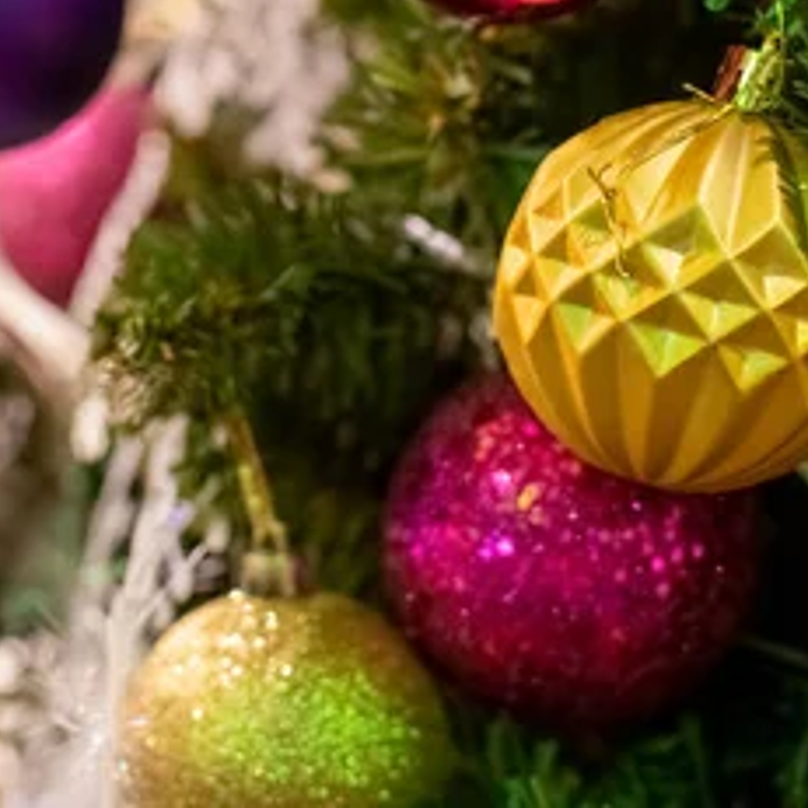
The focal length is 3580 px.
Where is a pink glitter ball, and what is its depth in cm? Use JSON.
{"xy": [557, 568], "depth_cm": 65.5}
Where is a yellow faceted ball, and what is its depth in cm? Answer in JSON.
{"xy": [694, 299], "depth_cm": 60.0}
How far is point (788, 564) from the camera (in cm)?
73.5
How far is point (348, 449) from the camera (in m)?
0.733
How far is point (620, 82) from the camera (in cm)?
71.0
